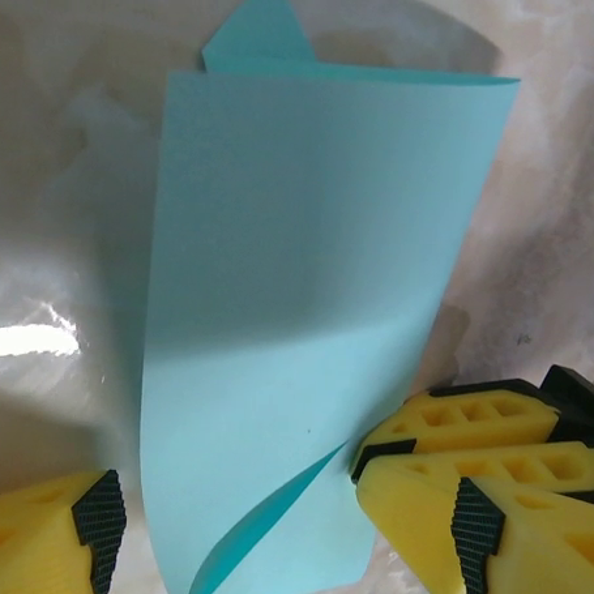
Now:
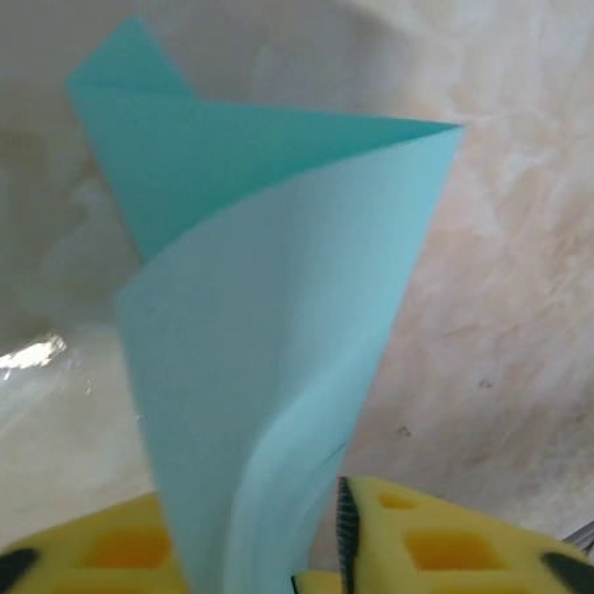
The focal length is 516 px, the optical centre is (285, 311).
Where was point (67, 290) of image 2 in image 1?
[71, 252]
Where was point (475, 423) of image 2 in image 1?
hidden
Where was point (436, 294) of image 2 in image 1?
[487, 239]
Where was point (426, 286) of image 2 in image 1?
[478, 230]
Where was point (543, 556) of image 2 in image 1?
on the gripper
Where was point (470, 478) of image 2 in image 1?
hidden
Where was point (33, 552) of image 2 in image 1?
on the gripper
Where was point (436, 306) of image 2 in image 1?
[486, 253]
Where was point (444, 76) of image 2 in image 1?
out of view
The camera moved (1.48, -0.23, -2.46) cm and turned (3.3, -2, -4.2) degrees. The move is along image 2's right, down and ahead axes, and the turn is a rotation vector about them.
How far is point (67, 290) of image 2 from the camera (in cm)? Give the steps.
In image 1: (71, 252)
Lens distortion: small
Corrected for the turn = (71, 252) rotated by (-3.3, 2, 4.2) degrees = (97, 268)
Parallax in x = 97 - 67 = 30 px
Pixels from centre = 97 - 285 = -188 px
Depth = (focal length × move right - pixels from centre × move ahead) / parallax = (516 × 1.48 - (-188) × (-2.46)) / 30 = (763.68 - 462.48) / 30 = 301.2 / 30 = 10.0 cm
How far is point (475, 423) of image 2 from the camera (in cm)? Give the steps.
In image 1: hidden, so can't triangulate
Depth by eye ≈ 25.0 cm
